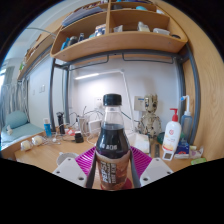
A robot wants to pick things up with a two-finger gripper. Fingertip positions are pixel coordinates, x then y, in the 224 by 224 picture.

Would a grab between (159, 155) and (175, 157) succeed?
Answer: Yes

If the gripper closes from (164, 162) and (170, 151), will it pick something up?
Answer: No

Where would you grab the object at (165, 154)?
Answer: [[158, 154], [176, 158]]

